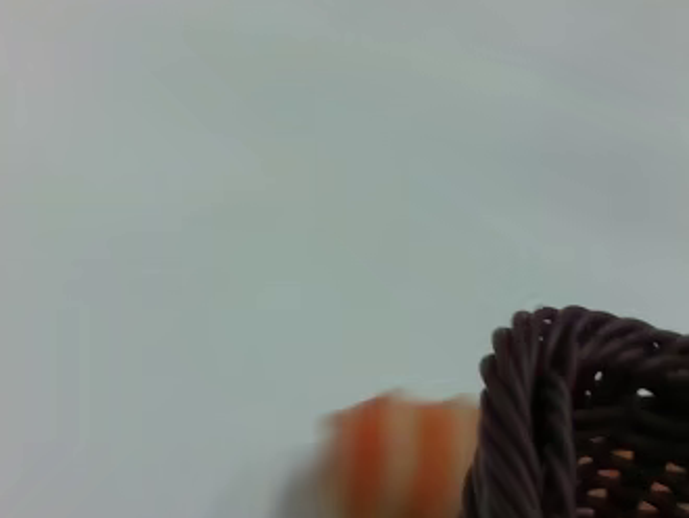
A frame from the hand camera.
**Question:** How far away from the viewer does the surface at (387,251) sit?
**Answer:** It's about 58.6 centimetres away.

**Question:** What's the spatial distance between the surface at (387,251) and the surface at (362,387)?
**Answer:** It's about 9.2 centimetres.

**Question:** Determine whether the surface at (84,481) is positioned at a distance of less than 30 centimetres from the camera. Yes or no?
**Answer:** no

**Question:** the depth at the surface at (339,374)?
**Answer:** The depth is 51.6 centimetres.

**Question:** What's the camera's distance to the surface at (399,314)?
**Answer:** It's roughly 55.3 centimetres from the lens.

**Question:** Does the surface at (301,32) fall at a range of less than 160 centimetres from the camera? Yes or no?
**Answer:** yes

